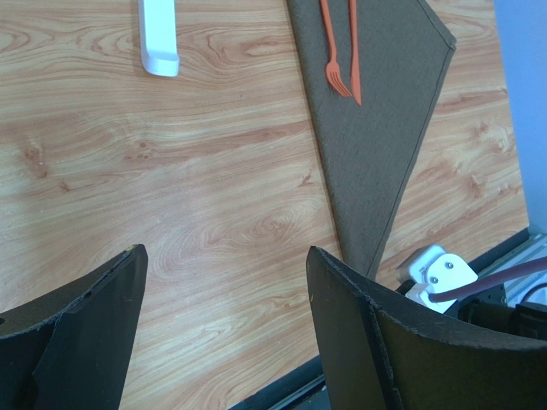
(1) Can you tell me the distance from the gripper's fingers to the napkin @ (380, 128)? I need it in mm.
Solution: About 426 millimeters
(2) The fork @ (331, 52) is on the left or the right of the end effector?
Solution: Right
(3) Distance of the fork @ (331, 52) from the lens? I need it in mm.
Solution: About 455 millimeters
